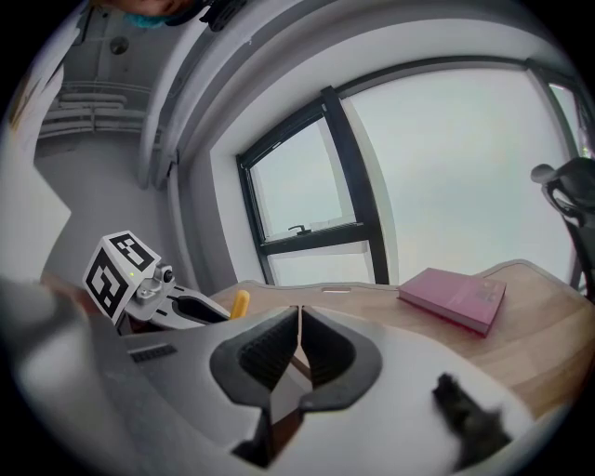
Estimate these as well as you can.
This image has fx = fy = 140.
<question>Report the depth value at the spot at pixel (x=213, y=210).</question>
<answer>Around 101.9 cm.</answer>
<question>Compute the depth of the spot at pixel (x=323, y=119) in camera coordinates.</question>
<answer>72.8 cm, roughly.</answer>
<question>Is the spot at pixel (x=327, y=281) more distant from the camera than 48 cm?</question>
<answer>Yes</answer>
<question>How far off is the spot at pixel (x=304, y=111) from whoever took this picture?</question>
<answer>I'd estimate 74.3 cm.</answer>
